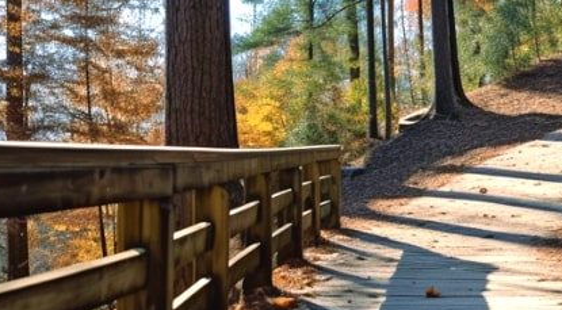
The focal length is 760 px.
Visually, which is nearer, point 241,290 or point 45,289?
point 45,289

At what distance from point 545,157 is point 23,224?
10.1 meters

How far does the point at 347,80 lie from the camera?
30295 mm

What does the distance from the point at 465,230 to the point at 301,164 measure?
3258mm

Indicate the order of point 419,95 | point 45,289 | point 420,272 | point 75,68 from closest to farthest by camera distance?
1. point 45,289
2. point 420,272
3. point 75,68
4. point 419,95

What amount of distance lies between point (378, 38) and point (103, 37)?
91.3ft

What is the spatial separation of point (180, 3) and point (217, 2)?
315 millimetres

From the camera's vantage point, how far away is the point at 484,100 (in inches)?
802

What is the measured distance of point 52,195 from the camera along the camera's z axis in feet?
8.57

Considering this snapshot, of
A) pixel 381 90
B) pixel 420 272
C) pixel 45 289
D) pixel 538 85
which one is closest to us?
pixel 45 289

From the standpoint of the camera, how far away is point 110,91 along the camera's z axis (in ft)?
56.3

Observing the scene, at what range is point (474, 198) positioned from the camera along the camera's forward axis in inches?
470

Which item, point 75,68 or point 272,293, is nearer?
point 272,293

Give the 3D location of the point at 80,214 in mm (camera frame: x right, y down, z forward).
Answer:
(-4265, 1270, 17520)

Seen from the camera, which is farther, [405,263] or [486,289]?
[405,263]

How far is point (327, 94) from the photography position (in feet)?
87.8

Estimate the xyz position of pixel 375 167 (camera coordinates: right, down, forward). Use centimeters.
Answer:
(209, 27, 1676)

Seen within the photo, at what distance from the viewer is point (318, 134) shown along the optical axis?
2458 centimetres

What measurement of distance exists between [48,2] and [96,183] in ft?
48.3

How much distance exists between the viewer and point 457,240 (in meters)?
8.84

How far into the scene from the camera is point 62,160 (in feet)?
8.71

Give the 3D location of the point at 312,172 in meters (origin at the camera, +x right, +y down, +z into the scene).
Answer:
(0.35, 0.19, 8.45)

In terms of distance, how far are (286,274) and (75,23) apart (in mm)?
11500
